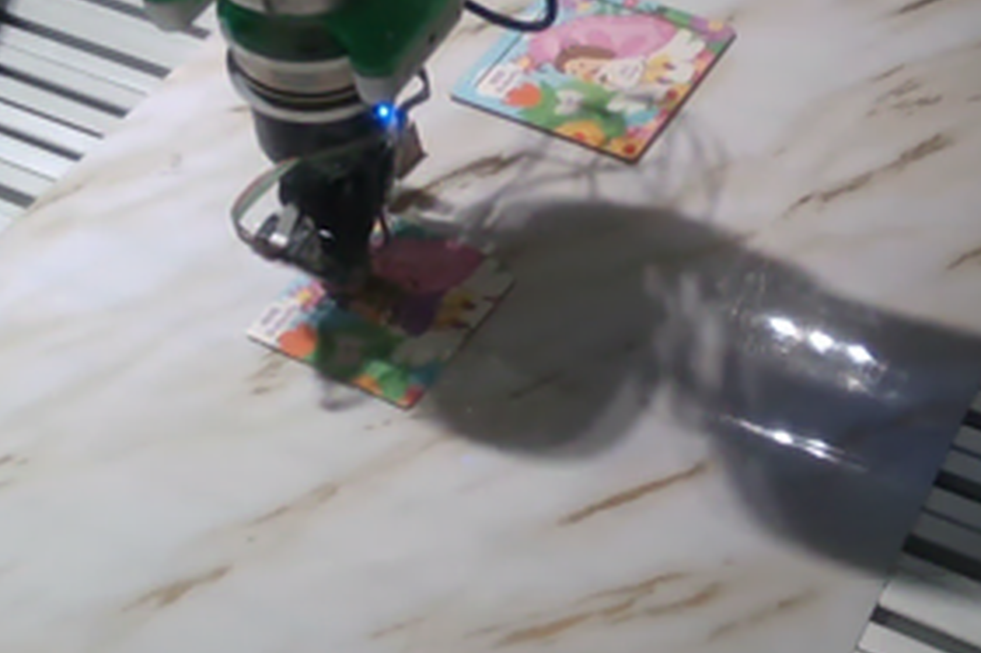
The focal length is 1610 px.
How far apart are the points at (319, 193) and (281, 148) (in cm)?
4.0
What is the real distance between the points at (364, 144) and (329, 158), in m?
0.020
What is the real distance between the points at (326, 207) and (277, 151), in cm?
5.2
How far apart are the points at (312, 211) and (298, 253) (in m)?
0.024
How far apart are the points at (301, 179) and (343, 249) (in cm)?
7.8
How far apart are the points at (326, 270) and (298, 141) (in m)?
0.103
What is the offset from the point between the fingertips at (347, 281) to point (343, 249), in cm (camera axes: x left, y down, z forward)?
-0.9, -1.9, -5.0
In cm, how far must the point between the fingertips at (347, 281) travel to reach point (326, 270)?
6.4
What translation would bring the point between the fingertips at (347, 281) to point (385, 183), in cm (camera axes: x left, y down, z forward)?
-2.9, -5.8, -2.7
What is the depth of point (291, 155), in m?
0.841
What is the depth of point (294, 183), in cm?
85.6
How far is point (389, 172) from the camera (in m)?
0.944
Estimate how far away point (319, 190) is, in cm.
87.0
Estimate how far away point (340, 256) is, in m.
0.923
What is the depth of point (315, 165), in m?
0.845
